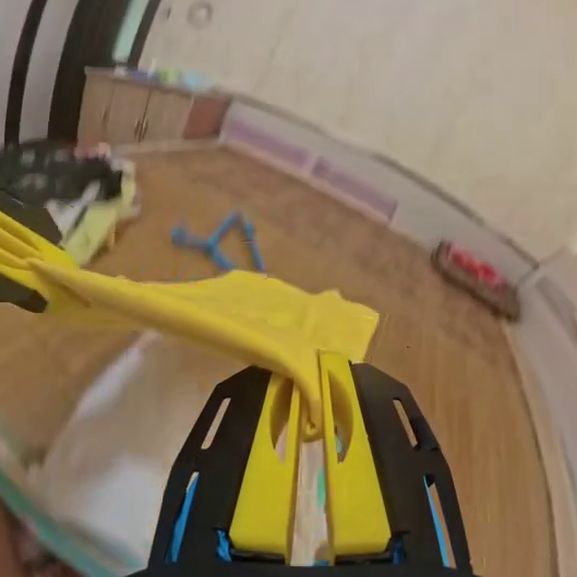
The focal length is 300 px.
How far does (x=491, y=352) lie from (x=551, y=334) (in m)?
0.477

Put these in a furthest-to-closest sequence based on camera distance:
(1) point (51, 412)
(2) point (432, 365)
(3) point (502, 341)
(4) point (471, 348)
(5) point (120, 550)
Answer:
(3) point (502, 341), (4) point (471, 348), (2) point (432, 365), (1) point (51, 412), (5) point (120, 550)

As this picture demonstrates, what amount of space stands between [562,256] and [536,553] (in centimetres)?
172.6

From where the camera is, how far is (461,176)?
1.612m

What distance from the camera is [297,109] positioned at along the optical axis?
71.82 inches

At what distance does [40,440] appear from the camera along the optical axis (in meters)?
0.289

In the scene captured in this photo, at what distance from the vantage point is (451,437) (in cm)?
57.7

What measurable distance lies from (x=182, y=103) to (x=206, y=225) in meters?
1.231

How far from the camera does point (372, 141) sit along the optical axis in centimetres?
174.0

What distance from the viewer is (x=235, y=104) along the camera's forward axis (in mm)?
1939

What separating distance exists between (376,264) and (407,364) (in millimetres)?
582

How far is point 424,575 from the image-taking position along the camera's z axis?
35 millimetres

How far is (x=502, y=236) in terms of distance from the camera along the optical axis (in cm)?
162.0

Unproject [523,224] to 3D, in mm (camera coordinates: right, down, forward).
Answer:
(1409, -469, 1546)

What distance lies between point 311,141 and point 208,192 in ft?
3.203

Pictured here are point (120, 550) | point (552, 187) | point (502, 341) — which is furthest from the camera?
point (552, 187)

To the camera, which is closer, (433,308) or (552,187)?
(433,308)

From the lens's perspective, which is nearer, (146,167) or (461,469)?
(461,469)

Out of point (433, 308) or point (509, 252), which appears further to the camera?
point (509, 252)

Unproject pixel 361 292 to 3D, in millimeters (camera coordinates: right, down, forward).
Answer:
(233, 10, 969)

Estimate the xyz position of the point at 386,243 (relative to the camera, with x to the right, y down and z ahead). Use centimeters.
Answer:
(50.1, -24.3, 154.5)

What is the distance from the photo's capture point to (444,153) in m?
1.603

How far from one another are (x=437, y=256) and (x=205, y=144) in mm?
1587
